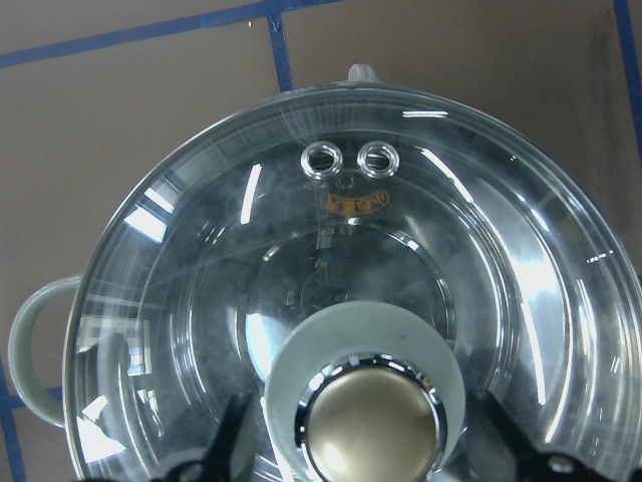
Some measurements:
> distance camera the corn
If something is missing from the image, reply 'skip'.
skip
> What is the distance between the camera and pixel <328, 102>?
About 18.5cm.
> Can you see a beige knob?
Yes.
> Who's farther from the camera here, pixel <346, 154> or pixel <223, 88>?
Pixel <223, 88>.
